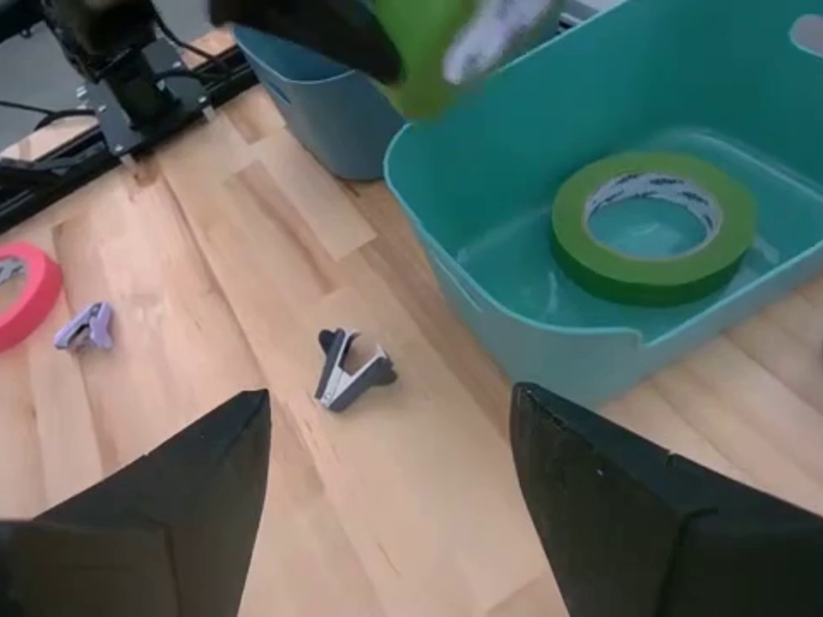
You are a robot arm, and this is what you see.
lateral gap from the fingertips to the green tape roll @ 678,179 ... Right by 218 mm.
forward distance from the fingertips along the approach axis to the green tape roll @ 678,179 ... 289 mm.
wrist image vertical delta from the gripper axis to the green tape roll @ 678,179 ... Up by 8 mm.
